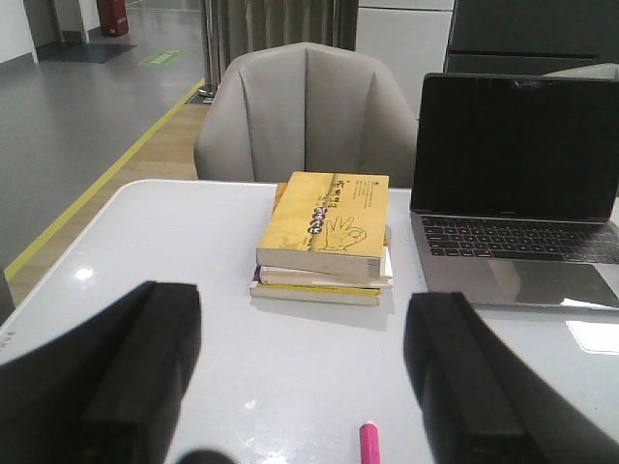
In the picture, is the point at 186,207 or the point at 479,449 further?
the point at 186,207

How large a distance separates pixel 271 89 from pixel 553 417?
1000mm

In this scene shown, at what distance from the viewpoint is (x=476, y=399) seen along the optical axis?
75 mm

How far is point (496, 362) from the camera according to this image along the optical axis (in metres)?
0.084

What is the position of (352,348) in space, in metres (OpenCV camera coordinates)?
(0.044, 0.145, 0.499)

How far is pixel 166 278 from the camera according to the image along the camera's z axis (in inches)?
23.39

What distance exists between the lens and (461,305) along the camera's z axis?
0.103 meters

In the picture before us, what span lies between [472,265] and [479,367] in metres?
0.561

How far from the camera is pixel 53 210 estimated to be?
2.170 metres

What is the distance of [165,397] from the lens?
0.085 metres

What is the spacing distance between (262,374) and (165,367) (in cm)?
40.5

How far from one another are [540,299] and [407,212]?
0.241 meters

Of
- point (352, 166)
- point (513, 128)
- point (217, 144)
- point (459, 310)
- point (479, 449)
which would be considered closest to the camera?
point (479, 449)

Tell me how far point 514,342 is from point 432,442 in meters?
0.477

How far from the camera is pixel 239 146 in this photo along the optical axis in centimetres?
100.5

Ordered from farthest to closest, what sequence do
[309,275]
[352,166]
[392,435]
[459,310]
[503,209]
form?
1. [352,166]
2. [503,209]
3. [309,275]
4. [392,435]
5. [459,310]

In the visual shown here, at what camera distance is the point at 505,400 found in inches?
2.95

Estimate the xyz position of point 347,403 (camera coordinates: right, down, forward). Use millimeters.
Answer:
(35, 178, 441)

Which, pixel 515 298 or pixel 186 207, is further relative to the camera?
pixel 186 207

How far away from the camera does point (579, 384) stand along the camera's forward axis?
464 millimetres

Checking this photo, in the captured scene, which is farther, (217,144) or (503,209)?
(217,144)

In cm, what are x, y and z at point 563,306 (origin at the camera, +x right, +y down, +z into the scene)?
(29.1, 11.1, 55.1)

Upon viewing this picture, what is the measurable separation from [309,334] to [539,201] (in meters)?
0.424
